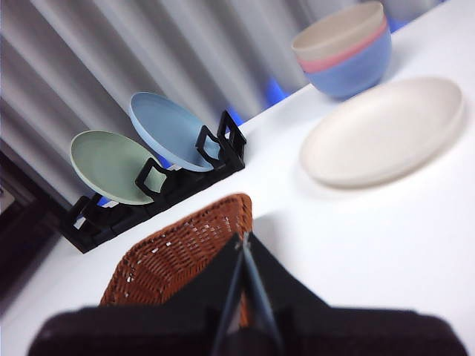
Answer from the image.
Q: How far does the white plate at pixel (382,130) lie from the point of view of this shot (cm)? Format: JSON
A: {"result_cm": 43.9}
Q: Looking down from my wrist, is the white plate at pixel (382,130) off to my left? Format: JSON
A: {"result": false}
